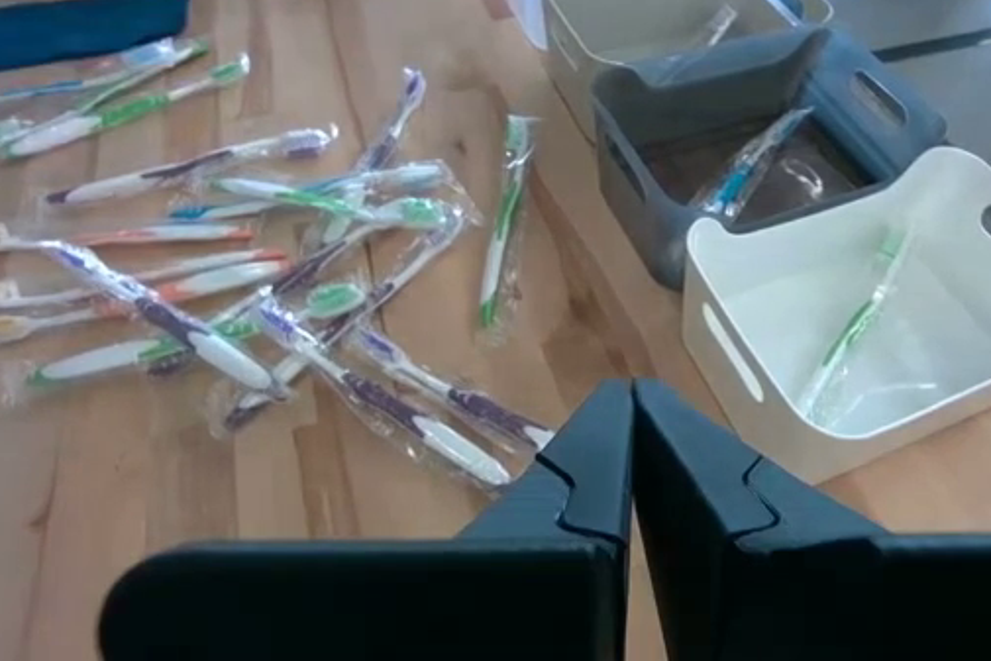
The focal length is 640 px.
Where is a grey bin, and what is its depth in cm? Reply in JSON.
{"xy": [674, 128], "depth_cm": 47.4}
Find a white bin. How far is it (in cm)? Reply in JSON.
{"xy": [984, 324], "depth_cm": 38.8}
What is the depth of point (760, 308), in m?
0.398
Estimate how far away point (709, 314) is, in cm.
32.5
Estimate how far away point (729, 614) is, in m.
0.062
